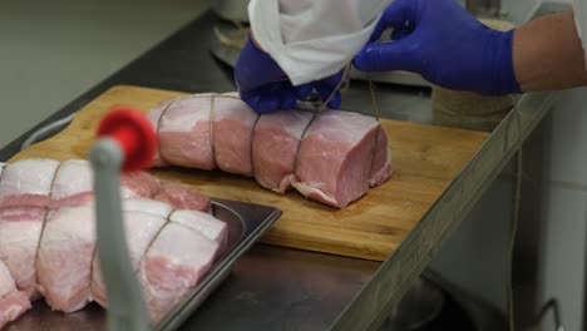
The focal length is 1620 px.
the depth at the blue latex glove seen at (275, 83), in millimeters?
1816 millimeters

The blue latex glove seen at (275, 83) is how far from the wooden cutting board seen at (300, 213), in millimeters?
158 millimeters

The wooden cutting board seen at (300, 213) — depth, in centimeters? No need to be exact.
176 centimeters

